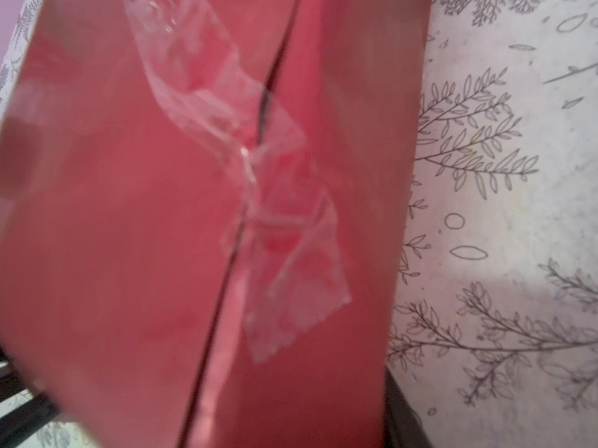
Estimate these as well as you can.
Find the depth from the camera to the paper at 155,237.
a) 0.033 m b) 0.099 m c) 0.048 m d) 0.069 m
d
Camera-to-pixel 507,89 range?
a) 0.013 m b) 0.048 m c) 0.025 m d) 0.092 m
d
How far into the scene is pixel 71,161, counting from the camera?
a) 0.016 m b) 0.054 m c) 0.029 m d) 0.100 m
d
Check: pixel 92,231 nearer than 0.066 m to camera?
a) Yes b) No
b
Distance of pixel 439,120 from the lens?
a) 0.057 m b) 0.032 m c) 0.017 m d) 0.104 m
d
